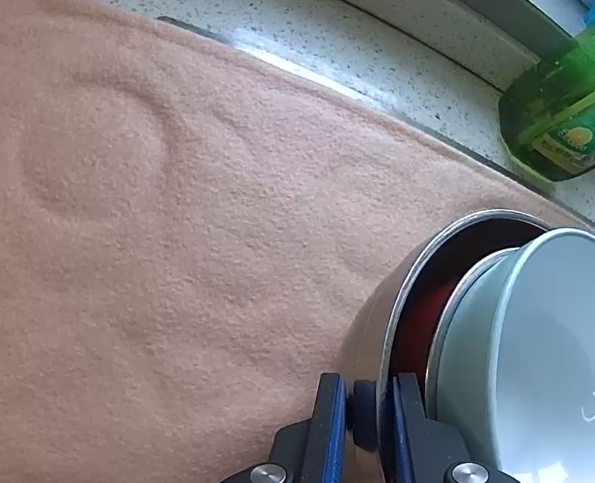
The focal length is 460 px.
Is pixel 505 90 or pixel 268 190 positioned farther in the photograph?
pixel 505 90

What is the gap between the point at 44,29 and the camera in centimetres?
17.9

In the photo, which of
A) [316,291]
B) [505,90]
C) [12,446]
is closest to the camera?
[12,446]

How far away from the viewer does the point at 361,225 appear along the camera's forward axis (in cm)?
21.2

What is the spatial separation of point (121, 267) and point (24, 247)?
3.9cm

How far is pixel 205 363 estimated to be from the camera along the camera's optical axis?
16.1 cm

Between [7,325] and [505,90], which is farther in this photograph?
[505,90]

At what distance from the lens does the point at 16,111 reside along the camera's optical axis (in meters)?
0.162

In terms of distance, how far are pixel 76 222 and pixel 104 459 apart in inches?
3.38

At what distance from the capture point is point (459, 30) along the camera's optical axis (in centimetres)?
32.7

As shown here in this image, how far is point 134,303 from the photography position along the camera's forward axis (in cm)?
15.9

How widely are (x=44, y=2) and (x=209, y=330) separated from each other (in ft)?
0.600

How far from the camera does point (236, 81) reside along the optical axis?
213mm

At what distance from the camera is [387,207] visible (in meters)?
0.224

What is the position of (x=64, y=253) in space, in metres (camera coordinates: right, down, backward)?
(-0.087, 0.003, -0.154)

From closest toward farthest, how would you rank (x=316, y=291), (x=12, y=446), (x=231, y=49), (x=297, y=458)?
(x=297, y=458)
(x=12, y=446)
(x=316, y=291)
(x=231, y=49)

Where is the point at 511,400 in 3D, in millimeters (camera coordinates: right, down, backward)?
(68, 52, -131)

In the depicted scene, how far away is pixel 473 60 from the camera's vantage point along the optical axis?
34.8cm

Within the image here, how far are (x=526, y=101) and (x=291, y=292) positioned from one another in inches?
10.46

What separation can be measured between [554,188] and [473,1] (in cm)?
17.9

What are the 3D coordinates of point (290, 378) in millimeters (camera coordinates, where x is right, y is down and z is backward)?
(-3, 53, -171)

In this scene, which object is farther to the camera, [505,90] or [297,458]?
[505,90]

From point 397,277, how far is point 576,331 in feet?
0.261
